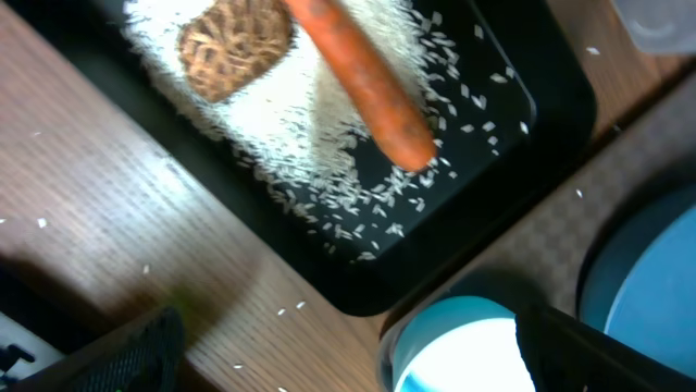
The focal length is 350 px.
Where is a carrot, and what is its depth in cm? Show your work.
Pixel: (393, 118)
Edges: (346, 89), (385, 63)
Apparent size = sqrt((385 - 346)^2 + (89 - 63)^2) = 47 px
Actual size ≈ 2.4 cm
Depth = focal length * actual size / apparent size = 350 * 2.4 / 47 = 17.9 cm
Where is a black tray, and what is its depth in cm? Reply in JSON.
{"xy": [476, 205], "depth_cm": 22.3}
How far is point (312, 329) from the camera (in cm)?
25.4
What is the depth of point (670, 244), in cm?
27.1
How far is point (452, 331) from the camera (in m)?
0.21
